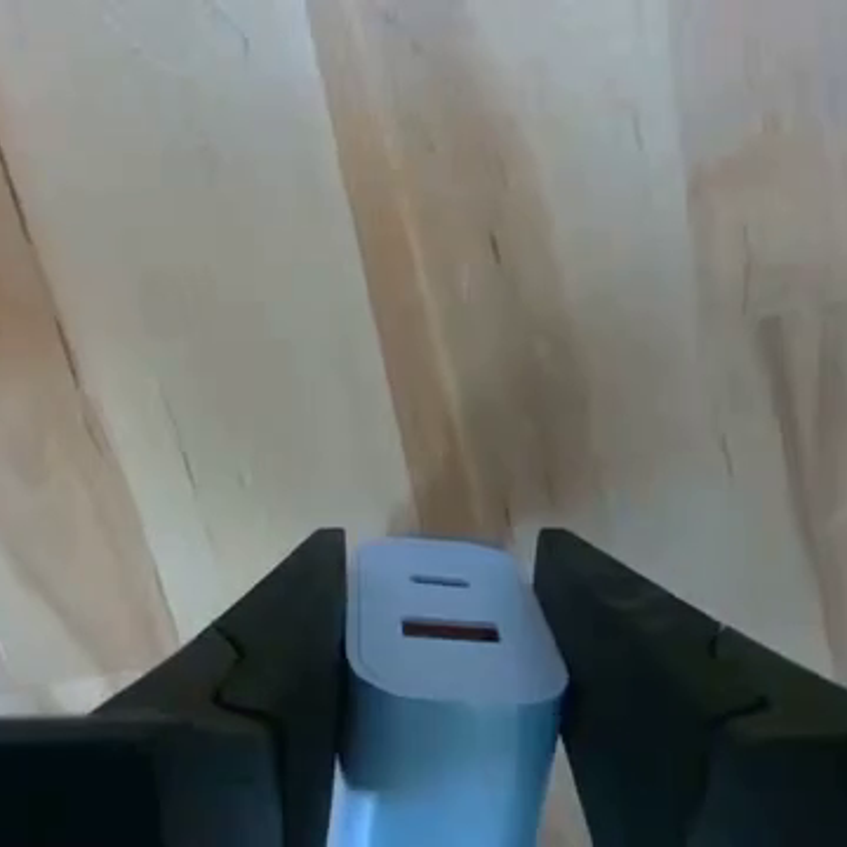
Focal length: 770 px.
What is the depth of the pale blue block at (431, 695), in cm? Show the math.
Real size ≈ 2.3 cm
Edges: (348, 690), (560, 703)
Size in pixels = √((560 − 348)² + (703 − 690)²) = 212 px
Depth = focal length × real size / size in pixels = 770 × 2.3 / 212 = 8.4 cm
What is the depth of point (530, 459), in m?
0.124
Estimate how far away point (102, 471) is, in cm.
12.3
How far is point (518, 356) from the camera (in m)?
0.119
